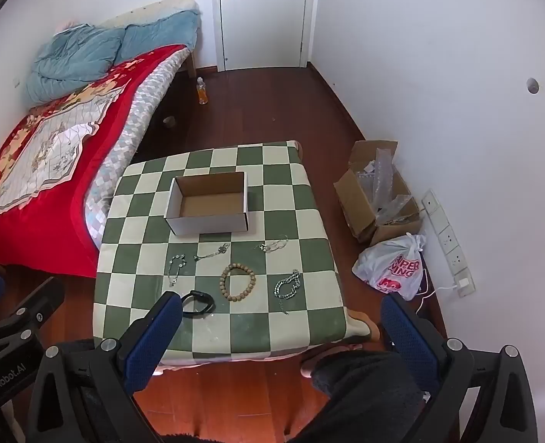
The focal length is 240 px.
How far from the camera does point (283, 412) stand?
61.3cm

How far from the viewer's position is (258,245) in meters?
0.497

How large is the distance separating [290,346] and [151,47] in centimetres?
213.5

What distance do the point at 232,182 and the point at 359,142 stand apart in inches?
23.90

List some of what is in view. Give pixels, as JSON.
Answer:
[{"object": "chunky silver link chain", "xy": [287, 289]}]

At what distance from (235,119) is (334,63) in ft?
2.903

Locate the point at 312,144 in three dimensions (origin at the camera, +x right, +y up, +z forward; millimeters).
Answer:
(234, 453, 1337)

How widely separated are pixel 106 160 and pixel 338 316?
0.813 meters

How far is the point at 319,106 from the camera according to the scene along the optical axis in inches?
63.18

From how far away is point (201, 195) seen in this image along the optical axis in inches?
22.33

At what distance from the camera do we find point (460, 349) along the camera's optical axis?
0.054 meters

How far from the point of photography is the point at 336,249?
0.969 metres

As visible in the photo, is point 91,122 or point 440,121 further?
point 91,122

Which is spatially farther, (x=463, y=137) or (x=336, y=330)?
(x=463, y=137)

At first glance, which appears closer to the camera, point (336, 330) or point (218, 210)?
point (336, 330)

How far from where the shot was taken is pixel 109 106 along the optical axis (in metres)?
0.788

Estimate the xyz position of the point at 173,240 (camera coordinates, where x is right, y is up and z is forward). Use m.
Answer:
(-0.222, -0.043, 0.500)

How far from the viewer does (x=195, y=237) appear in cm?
50.6
